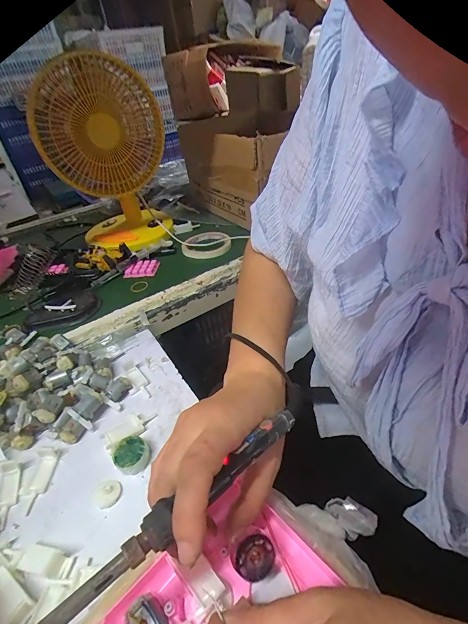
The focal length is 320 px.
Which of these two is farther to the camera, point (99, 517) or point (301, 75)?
point (301, 75)

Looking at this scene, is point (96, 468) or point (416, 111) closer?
point (416, 111)

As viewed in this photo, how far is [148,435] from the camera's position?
0.343 m

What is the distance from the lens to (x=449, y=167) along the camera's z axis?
173 mm

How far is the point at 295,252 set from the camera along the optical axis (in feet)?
1.096

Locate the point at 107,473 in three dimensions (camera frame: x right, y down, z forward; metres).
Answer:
(-0.124, 0.159, 0.316)

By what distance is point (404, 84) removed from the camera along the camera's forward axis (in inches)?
7.31

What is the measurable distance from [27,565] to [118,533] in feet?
0.225

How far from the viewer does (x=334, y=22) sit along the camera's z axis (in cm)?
22.3

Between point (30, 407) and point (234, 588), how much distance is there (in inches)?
11.38

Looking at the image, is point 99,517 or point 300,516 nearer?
point 300,516

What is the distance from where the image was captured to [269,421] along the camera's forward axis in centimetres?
22.4

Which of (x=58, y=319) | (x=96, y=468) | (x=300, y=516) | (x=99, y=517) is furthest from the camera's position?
(x=58, y=319)

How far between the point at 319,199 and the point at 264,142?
357mm

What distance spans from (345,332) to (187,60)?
6.326ft

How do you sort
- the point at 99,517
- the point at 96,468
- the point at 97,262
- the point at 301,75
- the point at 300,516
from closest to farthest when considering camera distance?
the point at 300,516 → the point at 99,517 → the point at 96,468 → the point at 97,262 → the point at 301,75

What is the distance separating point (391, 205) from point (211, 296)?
364 millimetres

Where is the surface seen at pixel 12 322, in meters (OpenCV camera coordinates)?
(-0.363, 0.017, 0.527)

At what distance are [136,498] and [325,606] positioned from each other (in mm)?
190

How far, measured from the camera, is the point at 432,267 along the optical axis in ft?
0.638

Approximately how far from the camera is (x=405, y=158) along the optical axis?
0.620ft

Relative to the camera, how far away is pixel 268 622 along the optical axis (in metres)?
0.169

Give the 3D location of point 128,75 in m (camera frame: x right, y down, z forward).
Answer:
(-0.179, -0.401, 0.547)
